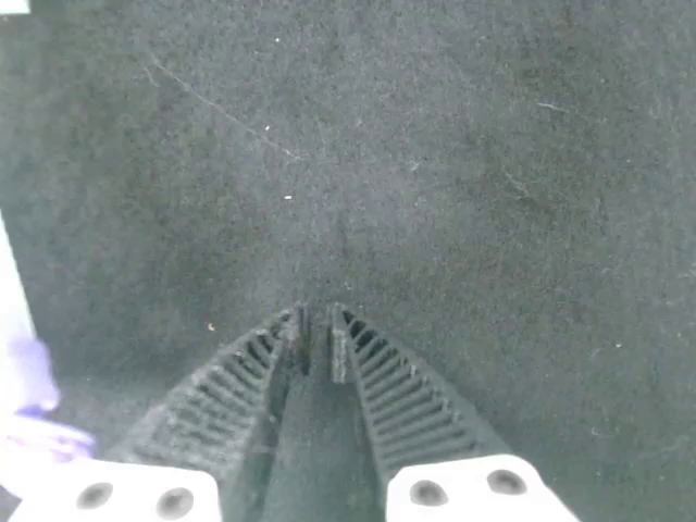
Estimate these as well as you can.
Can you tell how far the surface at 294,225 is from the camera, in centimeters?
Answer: The depth is 13.8 cm.
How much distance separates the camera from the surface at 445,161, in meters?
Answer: I'd say 0.147 m.
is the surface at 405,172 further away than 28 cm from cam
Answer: no
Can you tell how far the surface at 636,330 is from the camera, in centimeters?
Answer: Roughly 15.0 cm.
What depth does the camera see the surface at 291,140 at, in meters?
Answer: Depth: 0.142 m.
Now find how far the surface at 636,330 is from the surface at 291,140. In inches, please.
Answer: About 4.6 in apart.
